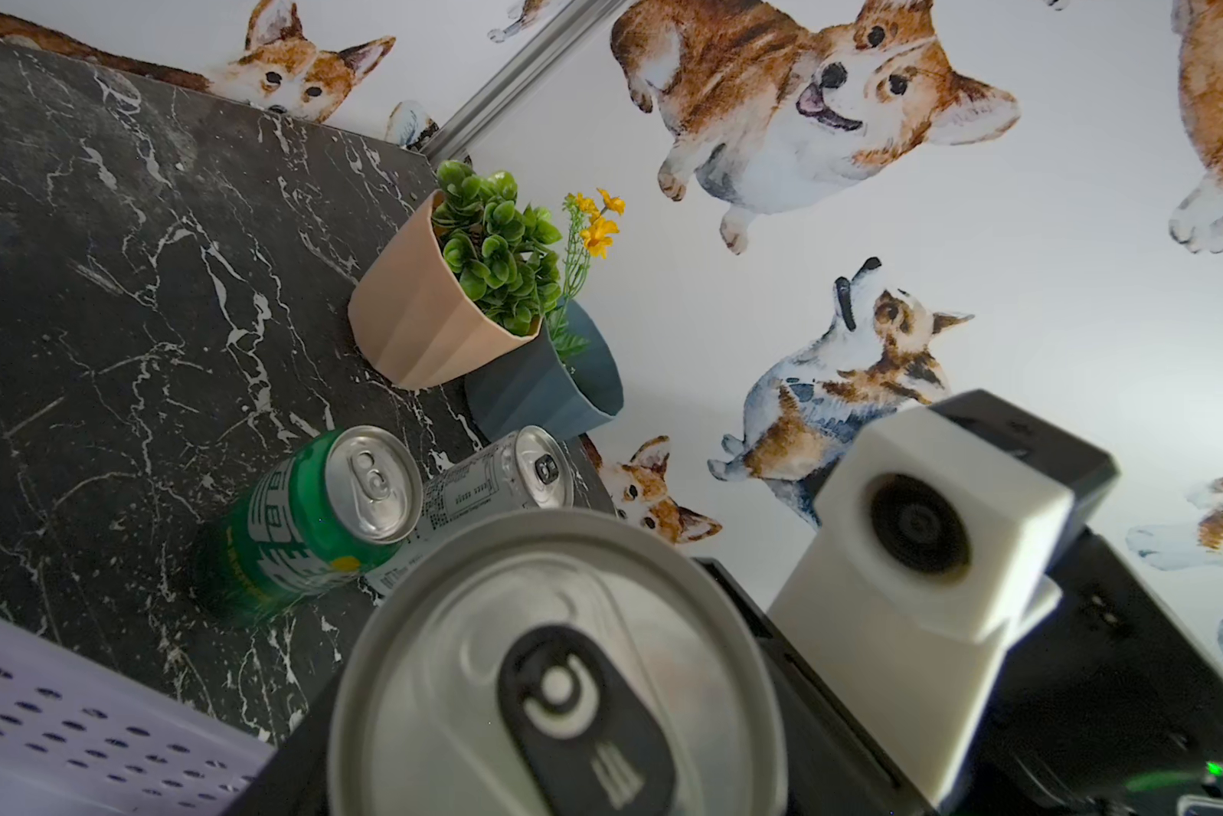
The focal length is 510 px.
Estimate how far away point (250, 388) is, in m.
0.336
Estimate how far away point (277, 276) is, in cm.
39.5
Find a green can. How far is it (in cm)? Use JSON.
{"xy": [324, 518], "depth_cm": 21.9}
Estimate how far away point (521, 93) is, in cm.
70.3
